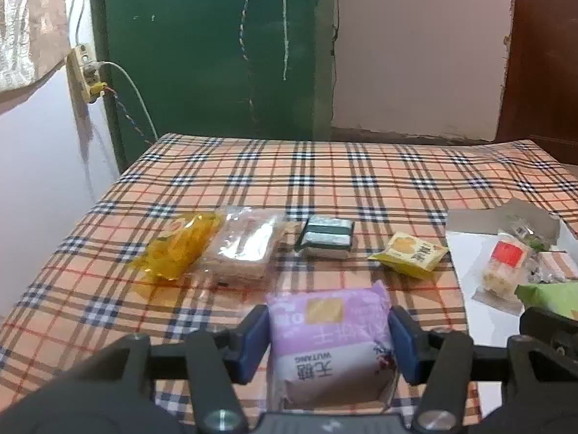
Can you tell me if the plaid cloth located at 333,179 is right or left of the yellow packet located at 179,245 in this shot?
Right.
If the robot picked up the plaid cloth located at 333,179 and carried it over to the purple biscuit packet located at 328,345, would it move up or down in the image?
Down.
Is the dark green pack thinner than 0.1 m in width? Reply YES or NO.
YES.
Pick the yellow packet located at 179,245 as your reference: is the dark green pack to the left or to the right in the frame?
Right.
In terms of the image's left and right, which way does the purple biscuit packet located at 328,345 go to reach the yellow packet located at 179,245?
Left.
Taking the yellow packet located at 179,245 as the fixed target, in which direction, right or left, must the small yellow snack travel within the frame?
Left.
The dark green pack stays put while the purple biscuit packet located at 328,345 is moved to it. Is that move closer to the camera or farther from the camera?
Farther.
